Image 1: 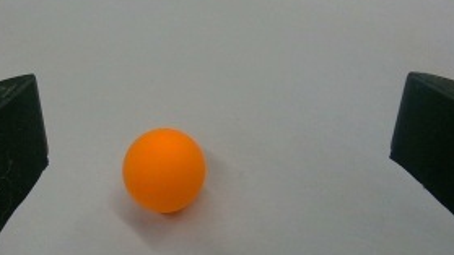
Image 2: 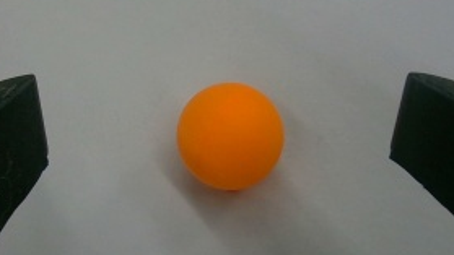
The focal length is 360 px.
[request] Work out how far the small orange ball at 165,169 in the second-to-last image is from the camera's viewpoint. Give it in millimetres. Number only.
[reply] 159
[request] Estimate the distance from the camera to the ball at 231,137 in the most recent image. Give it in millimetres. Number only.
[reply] 122
